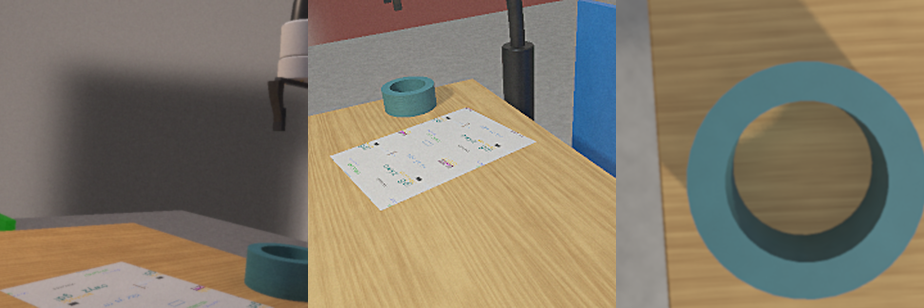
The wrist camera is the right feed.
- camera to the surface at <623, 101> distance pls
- 1.144 m.
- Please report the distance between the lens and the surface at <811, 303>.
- 0.314 m.
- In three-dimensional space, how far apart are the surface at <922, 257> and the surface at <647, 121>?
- 0.914 m.
